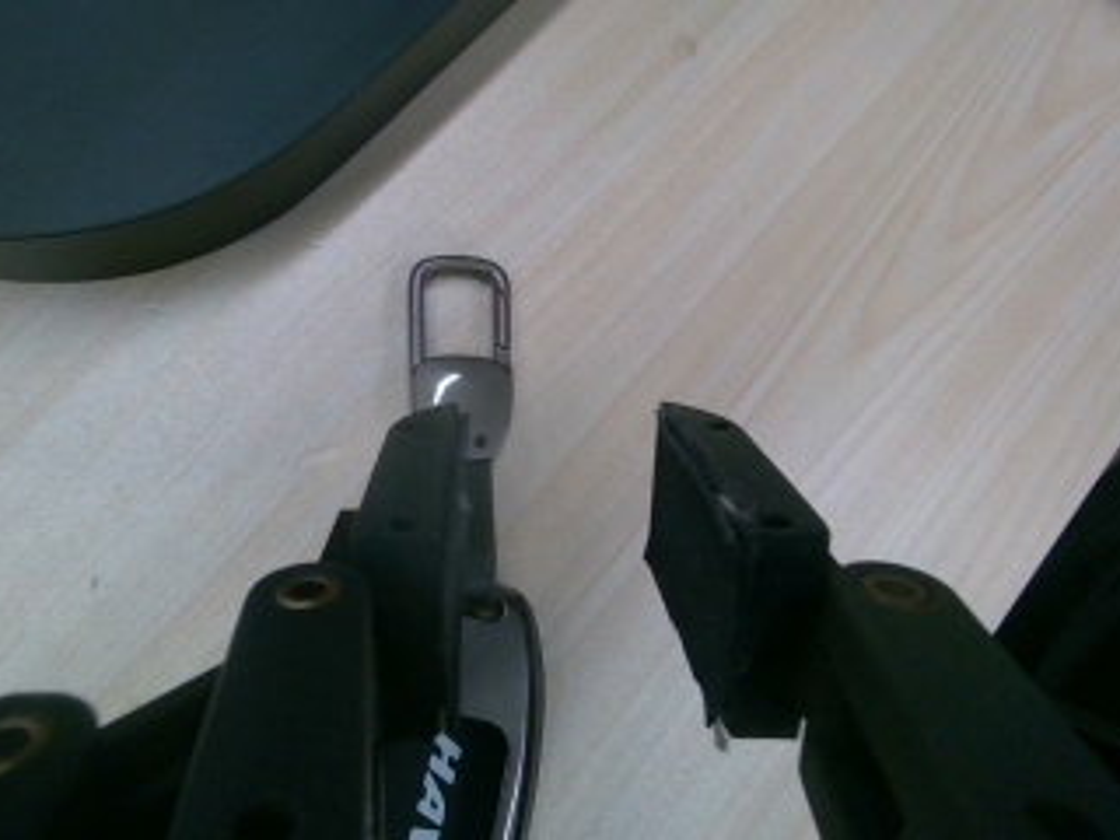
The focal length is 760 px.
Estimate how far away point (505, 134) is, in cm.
16.7
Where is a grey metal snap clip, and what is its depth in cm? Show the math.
Pixel: (453, 379)
Endpoints: (411, 358), (509, 358)
Span in the image = 509 - 411 = 98 px
Actual span: about 2.1 cm
Distance = focal length * actual span / span in the image = 760 * 2.1 / 98 = 16.3 cm
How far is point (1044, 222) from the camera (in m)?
0.196
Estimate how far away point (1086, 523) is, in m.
0.252
